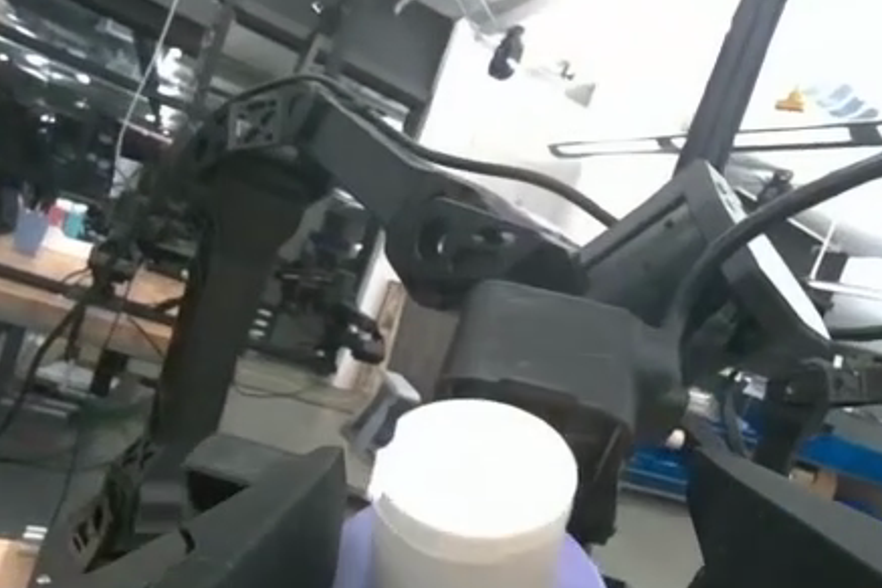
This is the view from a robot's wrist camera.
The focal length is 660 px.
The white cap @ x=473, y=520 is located 2.8 centimeters from the end effector's fingertips.
